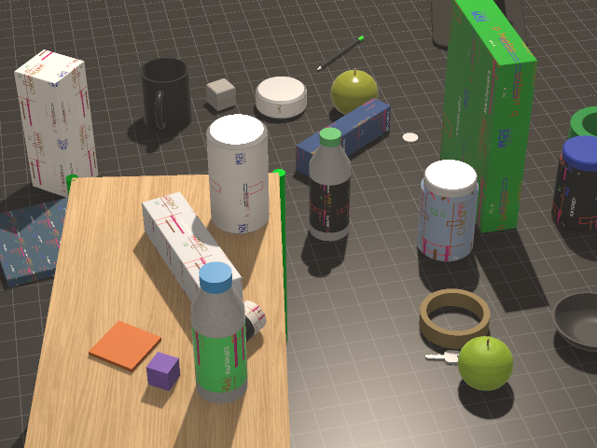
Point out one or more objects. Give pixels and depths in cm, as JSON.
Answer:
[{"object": "bottle", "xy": [329, 188], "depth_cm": 179.7}]

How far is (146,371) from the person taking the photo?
4.050ft

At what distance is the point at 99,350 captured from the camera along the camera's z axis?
50.25 inches

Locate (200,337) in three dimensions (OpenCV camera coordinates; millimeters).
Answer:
(-91, 105, 1178)

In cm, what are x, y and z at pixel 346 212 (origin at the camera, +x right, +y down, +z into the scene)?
(6.9, -1.7, 183.9)

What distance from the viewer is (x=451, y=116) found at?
1.934 metres

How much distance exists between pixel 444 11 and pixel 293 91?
425 millimetres

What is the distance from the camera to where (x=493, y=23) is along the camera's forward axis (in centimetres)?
178.2

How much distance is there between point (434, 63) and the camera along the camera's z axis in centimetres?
225.1

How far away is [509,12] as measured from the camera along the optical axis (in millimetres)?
2373

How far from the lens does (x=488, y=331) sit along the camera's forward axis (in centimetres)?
170.2

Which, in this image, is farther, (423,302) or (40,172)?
(40,172)

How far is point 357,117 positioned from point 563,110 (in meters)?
0.362

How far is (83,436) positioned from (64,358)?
0.357 feet

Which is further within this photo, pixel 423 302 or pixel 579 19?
pixel 579 19

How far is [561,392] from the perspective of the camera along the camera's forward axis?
1.612 m

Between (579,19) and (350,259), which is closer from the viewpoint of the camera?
(350,259)

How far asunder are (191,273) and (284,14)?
3.841ft
